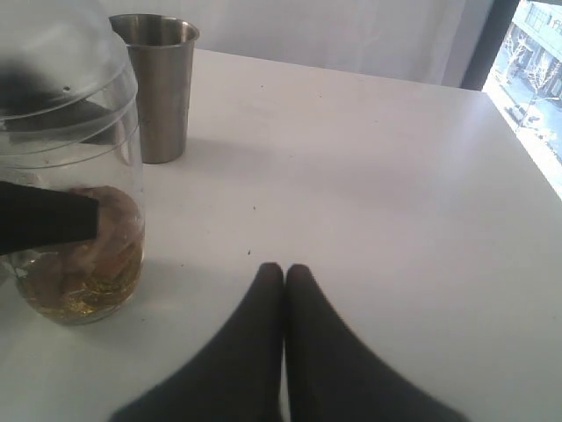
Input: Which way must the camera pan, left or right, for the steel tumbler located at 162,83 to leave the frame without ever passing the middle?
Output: Right
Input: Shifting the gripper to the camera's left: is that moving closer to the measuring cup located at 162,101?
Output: Yes
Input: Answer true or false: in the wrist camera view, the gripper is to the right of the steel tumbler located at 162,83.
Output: True
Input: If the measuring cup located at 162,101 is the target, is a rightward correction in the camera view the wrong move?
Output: Yes
